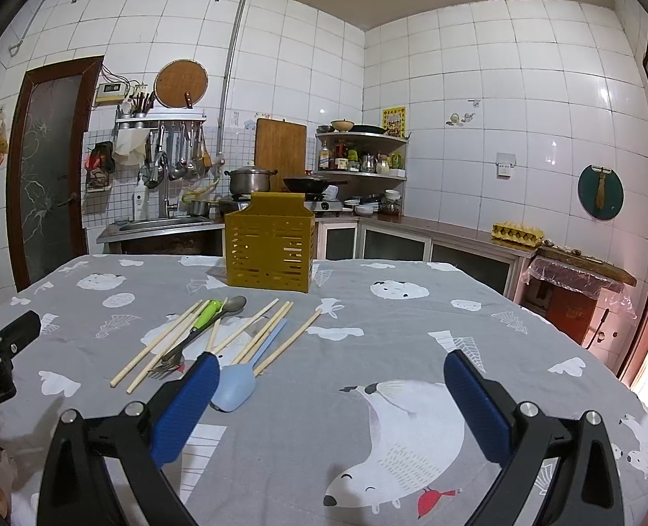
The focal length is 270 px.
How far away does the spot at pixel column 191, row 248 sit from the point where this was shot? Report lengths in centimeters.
Around 123.9 cm
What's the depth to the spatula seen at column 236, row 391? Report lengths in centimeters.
Around 21.5 cm
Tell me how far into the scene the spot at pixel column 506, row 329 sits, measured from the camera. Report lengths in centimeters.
Around 34.1 cm
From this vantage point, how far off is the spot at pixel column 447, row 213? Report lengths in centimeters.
Around 185.6 cm
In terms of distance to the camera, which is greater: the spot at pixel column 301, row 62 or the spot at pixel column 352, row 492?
The spot at pixel column 301, row 62
